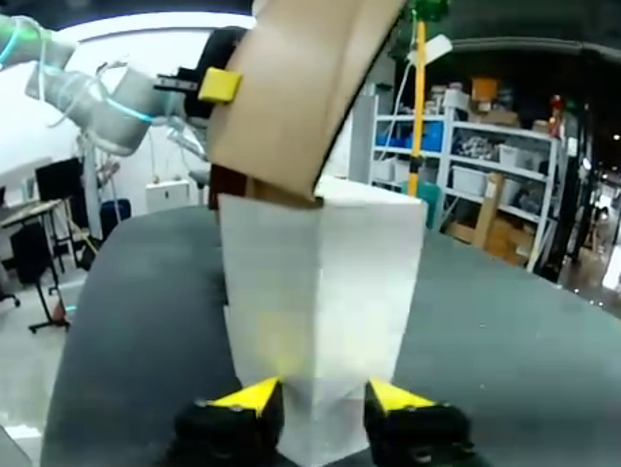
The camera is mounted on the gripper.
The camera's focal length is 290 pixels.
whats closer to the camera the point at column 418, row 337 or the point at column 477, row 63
the point at column 418, row 337
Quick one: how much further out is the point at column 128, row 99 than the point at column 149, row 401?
8 inches
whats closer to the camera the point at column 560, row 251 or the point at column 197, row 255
the point at column 197, row 255
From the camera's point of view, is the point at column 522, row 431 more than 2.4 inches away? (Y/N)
Y
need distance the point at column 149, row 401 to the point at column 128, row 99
17 inches
